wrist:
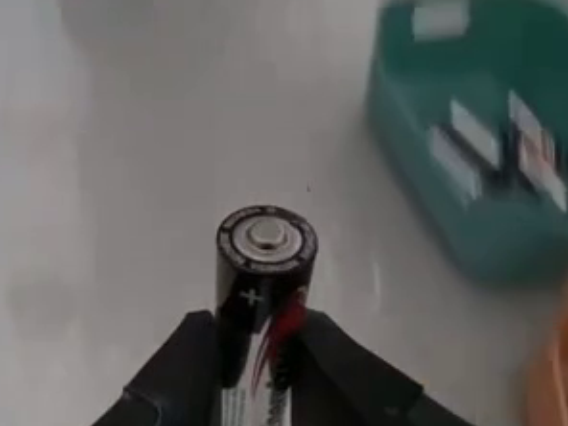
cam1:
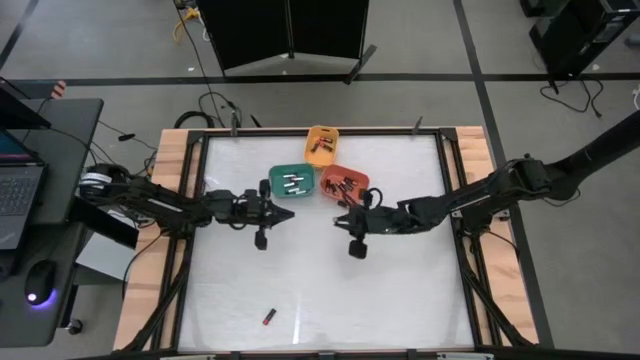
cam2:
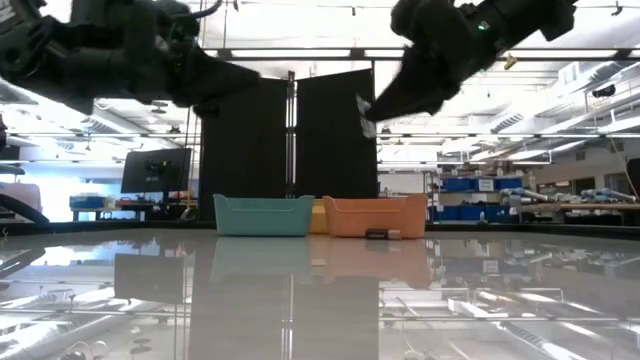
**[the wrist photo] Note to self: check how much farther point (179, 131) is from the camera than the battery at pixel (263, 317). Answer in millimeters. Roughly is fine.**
235

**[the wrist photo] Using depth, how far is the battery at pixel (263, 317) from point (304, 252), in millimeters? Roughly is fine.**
11

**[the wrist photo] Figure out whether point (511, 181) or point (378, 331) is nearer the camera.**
point (378, 331)

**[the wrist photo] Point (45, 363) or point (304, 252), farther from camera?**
point (45, 363)

